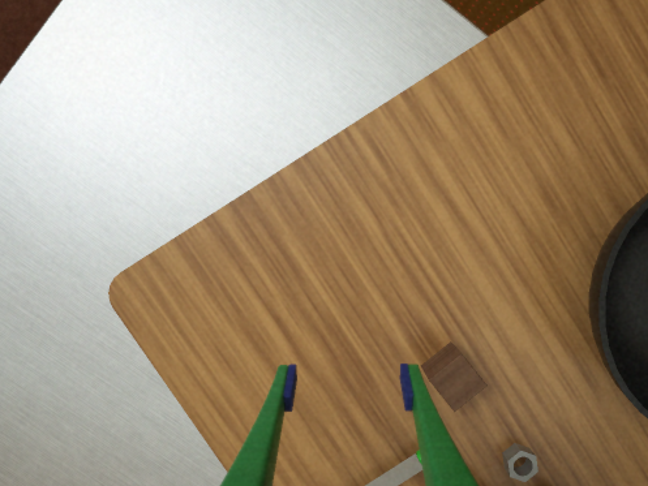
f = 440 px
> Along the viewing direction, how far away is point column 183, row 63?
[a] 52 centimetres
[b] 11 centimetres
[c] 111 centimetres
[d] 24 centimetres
[d] 24 centimetres
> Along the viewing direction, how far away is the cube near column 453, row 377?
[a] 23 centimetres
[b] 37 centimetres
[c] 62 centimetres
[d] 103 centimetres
[a] 23 centimetres
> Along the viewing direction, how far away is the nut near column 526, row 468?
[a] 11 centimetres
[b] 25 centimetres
[b] 25 centimetres
